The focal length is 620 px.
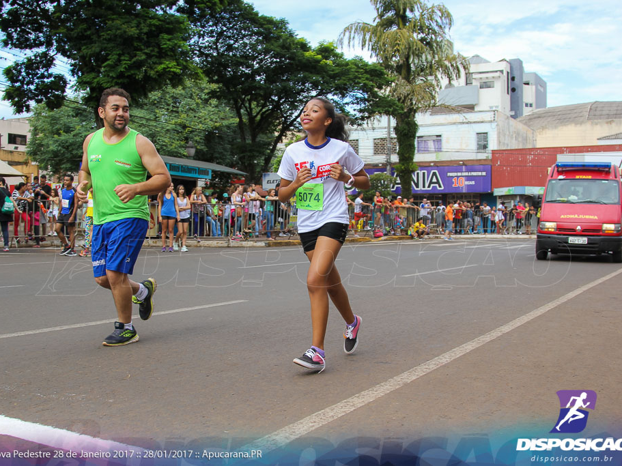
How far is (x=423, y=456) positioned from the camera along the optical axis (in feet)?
8.94

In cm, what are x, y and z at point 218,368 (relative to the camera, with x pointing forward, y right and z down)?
(421, -62, 92)

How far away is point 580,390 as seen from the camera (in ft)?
12.3

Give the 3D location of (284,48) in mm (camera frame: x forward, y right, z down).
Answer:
(31620, -1354, -9351)

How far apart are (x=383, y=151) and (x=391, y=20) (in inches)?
900

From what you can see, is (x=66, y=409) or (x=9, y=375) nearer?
(x=66, y=409)

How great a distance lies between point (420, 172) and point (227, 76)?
832 inches

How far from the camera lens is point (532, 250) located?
61.4 ft

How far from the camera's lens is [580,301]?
7623 millimetres

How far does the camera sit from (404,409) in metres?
3.34

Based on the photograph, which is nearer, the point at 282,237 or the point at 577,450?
the point at 577,450

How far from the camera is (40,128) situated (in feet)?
153

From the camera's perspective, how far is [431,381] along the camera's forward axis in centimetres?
389

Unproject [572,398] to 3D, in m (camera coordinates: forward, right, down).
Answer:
(3.57, 1.48, 0.94)

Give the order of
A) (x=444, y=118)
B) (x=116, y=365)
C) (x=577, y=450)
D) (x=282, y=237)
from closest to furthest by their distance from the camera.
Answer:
1. (x=577, y=450)
2. (x=116, y=365)
3. (x=282, y=237)
4. (x=444, y=118)

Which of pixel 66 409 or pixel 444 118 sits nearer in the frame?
pixel 66 409

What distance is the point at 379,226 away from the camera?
992 inches

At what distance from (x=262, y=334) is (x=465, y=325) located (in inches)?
77.6

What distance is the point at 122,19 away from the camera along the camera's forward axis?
18934 millimetres

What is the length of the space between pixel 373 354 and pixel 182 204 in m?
12.1

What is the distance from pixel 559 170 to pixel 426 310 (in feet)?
32.0

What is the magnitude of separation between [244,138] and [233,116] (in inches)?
376

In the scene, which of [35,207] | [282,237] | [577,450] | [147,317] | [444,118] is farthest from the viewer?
[444,118]
